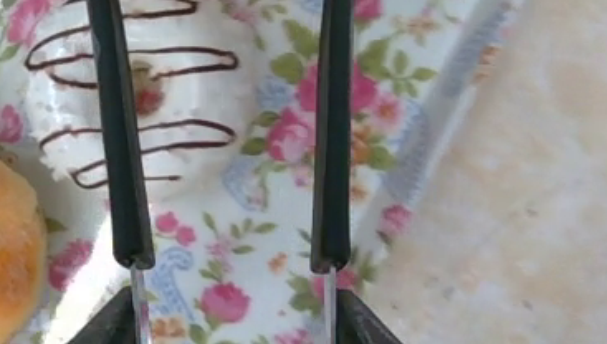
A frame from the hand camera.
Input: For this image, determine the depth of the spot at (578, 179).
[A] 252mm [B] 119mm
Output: [A] 252mm
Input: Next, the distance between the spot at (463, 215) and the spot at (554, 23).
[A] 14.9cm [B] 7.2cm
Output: [B] 7.2cm
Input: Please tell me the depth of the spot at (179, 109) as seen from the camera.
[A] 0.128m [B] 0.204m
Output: [B] 0.204m
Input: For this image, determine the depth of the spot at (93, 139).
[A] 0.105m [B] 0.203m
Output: [B] 0.203m
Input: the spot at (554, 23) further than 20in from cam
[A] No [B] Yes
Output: [A] No
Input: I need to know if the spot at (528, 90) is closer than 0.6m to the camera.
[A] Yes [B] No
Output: [A] Yes
